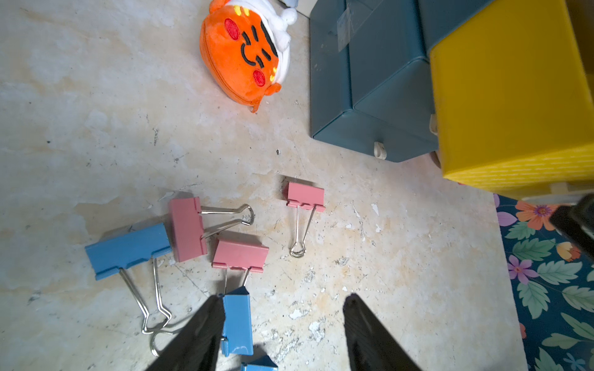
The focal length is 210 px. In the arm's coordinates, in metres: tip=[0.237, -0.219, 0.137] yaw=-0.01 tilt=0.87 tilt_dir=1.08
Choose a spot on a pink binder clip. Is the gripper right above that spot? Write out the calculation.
Pink binder clip: pixel (240, 255)
Where the gripper would land: (225, 275)
Gap right in the image: about 0.010 m
Gap up in the image: about 0.018 m
Image right, in the arm's axes = (cos(yaw), sin(yaw)) = (cos(-0.01), sin(-0.01)) = (1.000, -0.010)
Image up, in the arm's axes = (-sin(yaw), cos(yaw)) = (0.010, 1.000)
Move = gap right * image right + gap up * image up = 0.010 * (1.000, -0.010) + 0.018 * (0.010, 1.000) = (0.010, 0.018) m
Target = tip + move = (0.237, -0.219) + (0.010, 0.018) = (0.247, -0.201) m
Length of the move = sqrt(0.010^2 + 0.018^2) = 0.021 m
Lined up (within 0.02 m)? 0.021 >= 0.02, so no
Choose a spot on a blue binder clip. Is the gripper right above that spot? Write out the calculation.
Blue binder clip: pixel (237, 321)
Where the gripper would land: (225, 275)
Gap right in the image: about 0.009 m
Gap up in the image: about -0.034 m
Image right, in the arm's axes = (cos(yaw), sin(yaw)) = (cos(-0.01), sin(-0.01)) = (1.000, -0.010)
Image up, in the arm's axes = (-sin(yaw), cos(yaw)) = (0.010, 1.000)
Move = gap right * image right + gap up * image up = 0.009 * (1.000, -0.010) + (-0.034) * (0.010, 1.000) = (0.009, -0.034) m
Target = tip + move = (0.237, -0.219) + (0.009, -0.034) = (0.246, -0.253) m
Length of the move = sqrt(0.009^2 + (-0.034)^2) = 0.035 m
Lined up (within 0.02 m)? 0.035 >= 0.02, so no
